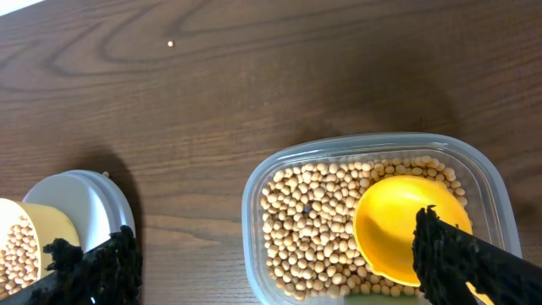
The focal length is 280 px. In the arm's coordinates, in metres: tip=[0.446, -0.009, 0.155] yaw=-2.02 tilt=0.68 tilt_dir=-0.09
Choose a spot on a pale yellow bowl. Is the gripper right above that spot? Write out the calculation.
Pale yellow bowl: at (52, 223)
Where the gripper would land: (310, 229)
Gap right in the image ≈ -0.230 m
Gap up in the image ≈ -0.001 m
Image right, in the arm's axes = (cos(yaw), sin(yaw)) = (cos(-2.02), sin(-2.02)) = (-0.434, -0.901)
Image up, in the arm's axes = (-sin(yaw), cos(yaw)) = (0.901, -0.434)
Move = gap right × image right + gap up × image up = -0.230 × (-0.434, -0.901) + (-0.001) × (0.901, -0.434) = (0.099, 0.208) m
Target = tip + move = (0.446, -0.009) + (0.099, 0.208) = (0.545, 0.199) m
Length of the move = √(0.099² + 0.208²) = 0.230 m
Lined up (within 0.02 m)? 0.230 ≥ 0.02, so no
